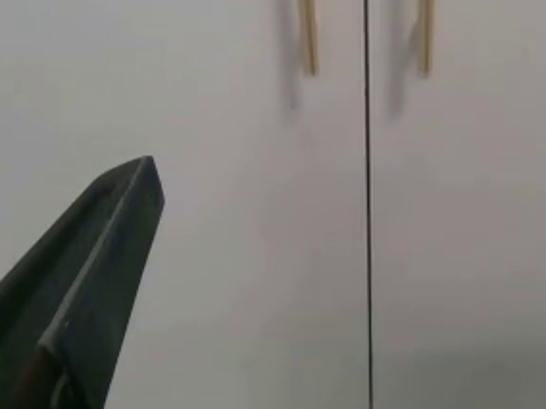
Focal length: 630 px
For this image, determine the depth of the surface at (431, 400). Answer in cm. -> 68.5cm
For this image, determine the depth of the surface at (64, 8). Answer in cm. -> 44.8cm
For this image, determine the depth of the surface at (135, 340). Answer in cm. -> 65.2cm
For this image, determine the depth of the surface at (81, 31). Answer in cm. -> 45.8cm
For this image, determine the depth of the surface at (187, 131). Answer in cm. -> 49.9cm
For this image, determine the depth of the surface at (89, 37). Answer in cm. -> 45.9cm
